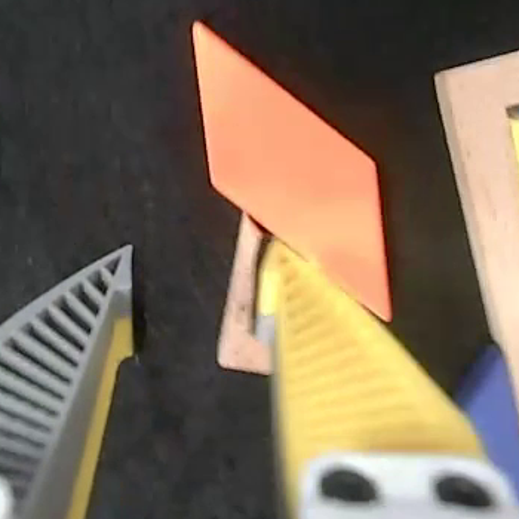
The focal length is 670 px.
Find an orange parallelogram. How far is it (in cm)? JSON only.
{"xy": [297, 171], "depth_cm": 14.1}
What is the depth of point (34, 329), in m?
0.11
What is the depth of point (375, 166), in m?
0.15
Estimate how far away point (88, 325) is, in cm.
11.0
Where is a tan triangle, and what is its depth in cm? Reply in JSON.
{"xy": [243, 316], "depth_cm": 14.7}
